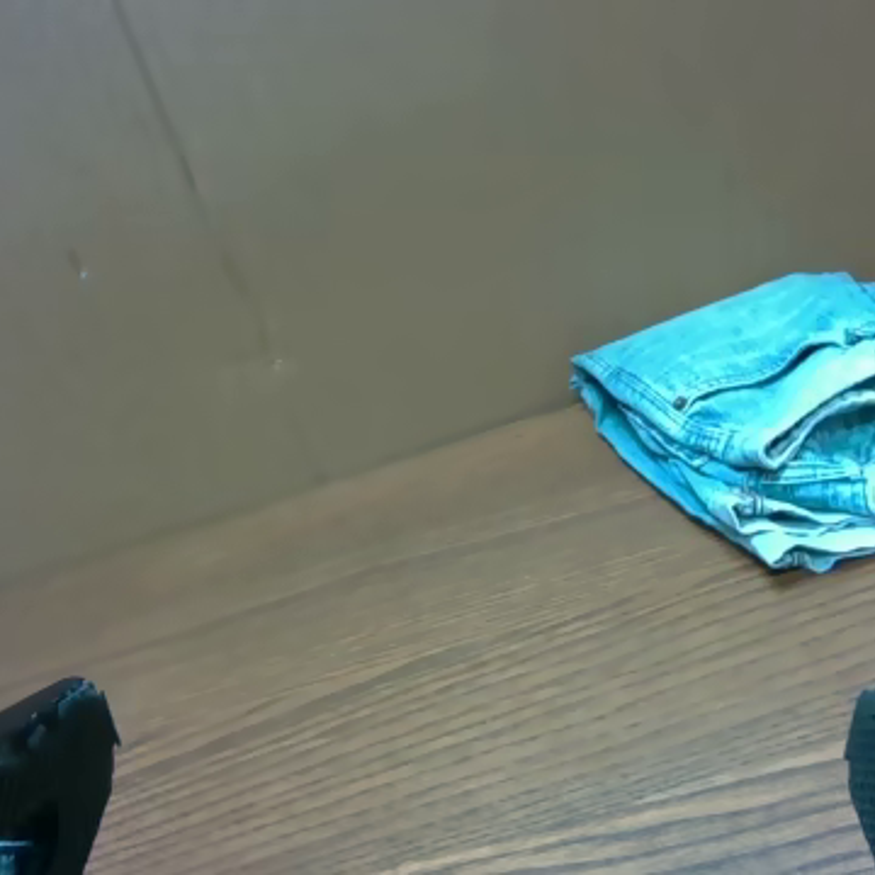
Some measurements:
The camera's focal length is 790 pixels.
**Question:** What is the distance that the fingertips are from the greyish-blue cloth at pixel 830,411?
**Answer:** 361mm

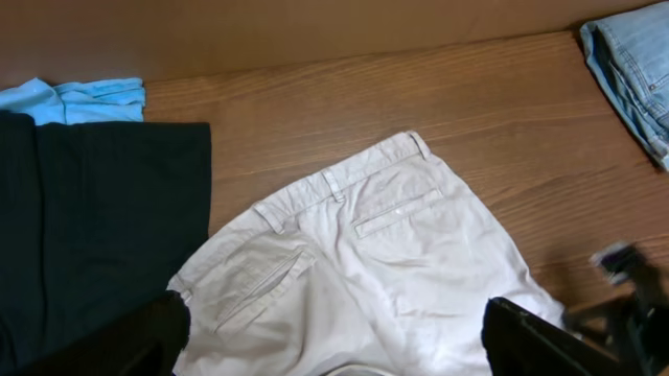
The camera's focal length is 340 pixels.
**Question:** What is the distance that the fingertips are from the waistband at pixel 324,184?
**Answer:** 397mm

